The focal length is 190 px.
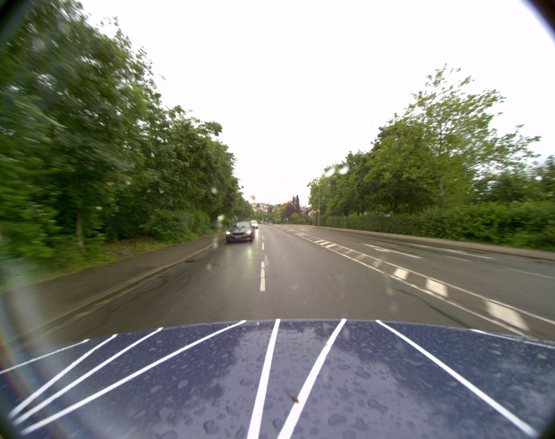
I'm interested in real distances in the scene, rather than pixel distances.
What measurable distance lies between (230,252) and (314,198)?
3815 cm

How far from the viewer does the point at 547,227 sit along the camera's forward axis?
912 cm

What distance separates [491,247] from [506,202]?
355 cm

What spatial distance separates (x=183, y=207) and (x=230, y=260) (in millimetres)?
9900

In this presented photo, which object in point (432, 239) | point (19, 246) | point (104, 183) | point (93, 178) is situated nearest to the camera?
point (19, 246)

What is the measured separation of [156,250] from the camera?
1003 cm

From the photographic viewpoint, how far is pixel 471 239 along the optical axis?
40.1 feet

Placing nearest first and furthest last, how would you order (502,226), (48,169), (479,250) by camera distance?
1. (48,169)
2. (479,250)
3. (502,226)

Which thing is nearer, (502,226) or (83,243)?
(83,243)

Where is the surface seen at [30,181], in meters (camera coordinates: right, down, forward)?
(-5.86, -0.95, 4.60)

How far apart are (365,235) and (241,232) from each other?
12.9 meters

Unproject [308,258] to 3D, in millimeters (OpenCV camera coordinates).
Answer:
(1258, 1550, 8157)

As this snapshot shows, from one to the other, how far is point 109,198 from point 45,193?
1.77 meters

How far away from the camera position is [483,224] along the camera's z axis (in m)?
11.4

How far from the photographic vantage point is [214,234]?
21.1m

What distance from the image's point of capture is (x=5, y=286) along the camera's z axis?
4436 mm

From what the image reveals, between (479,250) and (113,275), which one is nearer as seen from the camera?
(113,275)

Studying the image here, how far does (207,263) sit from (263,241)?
743 centimetres

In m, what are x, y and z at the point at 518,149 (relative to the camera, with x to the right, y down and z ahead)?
(18.81, -5.64, 15.27)

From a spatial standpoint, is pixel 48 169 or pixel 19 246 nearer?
pixel 19 246

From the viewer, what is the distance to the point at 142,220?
11.5 meters

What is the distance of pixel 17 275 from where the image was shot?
4714 millimetres

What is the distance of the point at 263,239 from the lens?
1588 centimetres
